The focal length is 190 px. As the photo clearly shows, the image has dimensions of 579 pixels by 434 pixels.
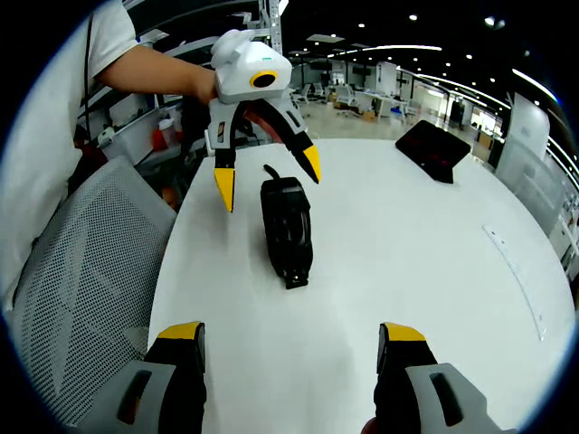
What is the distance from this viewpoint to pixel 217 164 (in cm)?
18.4

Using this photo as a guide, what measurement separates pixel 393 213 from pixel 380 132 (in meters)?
3.24

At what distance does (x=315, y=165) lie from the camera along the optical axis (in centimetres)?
22.7

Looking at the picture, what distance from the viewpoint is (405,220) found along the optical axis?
262 mm

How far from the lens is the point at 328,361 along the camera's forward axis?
0.14m

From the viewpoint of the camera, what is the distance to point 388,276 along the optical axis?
0.651 feet

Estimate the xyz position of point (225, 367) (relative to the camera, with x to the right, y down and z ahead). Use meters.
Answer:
(-0.062, 0.128, 0.138)

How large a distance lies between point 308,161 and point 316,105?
517.2cm

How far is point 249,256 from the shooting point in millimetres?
233

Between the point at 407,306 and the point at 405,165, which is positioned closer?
the point at 407,306

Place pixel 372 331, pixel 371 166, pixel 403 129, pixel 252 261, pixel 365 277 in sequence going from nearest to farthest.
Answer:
1. pixel 372 331
2. pixel 365 277
3. pixel 252 261
4. pixel 371 166
5. pixel 403 129

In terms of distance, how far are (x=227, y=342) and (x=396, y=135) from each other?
361.8 cm

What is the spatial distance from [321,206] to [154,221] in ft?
0.93

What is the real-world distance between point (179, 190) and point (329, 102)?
4510 mm

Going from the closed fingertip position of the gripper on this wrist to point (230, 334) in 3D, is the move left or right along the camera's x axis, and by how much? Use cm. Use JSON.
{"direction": "left", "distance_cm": 6.5}

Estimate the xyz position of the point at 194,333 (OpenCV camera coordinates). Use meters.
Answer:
(-0.056, 0.059, 0.088)

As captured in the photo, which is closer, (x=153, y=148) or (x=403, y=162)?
(x=403, y=162)

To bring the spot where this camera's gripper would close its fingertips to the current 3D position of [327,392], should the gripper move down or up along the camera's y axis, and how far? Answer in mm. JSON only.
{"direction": "down", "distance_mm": 78}

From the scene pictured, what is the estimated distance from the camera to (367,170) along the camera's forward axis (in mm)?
374

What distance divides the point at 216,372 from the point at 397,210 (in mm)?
328

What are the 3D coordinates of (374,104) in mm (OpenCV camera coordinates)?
(1814, -2767, 3261)

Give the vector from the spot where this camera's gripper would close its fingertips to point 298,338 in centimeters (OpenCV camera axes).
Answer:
(0.1, 4.0, 3.4)

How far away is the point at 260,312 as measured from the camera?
180 mm

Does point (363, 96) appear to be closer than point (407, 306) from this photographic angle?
No

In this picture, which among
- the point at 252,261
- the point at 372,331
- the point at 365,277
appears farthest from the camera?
the point at 252,261

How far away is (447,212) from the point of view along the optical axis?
0.27m

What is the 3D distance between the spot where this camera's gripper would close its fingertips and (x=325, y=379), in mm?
73
